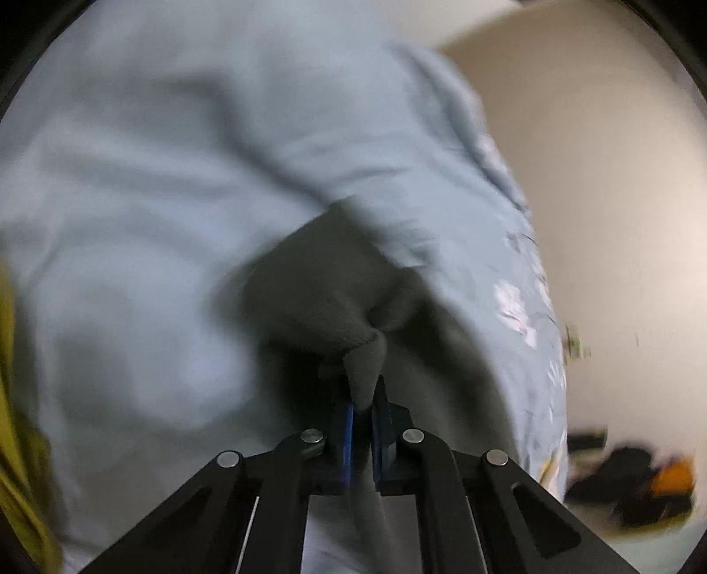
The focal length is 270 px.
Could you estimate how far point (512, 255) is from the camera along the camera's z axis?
1.581 feet

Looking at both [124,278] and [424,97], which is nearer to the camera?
[124,278]

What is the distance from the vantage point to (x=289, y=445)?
0.238 ft

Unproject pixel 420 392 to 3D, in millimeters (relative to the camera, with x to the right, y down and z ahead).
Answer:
(34, 45, 139)

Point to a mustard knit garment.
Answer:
[13, 442]

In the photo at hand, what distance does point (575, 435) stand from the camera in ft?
4.109

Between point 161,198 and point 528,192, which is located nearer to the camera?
point 161,198

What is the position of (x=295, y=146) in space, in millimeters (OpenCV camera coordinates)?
(-36, -95, 136)

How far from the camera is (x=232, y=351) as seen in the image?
4.84 inches

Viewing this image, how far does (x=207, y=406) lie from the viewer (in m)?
0.108

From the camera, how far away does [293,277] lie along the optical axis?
127 millimetres

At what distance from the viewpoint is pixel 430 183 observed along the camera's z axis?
0.288m

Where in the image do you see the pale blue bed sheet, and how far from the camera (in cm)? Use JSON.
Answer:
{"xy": [155, 186], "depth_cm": 10.4}

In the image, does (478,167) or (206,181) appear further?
(478,167)

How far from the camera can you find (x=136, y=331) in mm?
94

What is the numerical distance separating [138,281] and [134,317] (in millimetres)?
17

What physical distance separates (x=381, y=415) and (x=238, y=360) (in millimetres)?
75

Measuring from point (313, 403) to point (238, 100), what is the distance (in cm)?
16.5

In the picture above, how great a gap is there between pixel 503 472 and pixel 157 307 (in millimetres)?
149
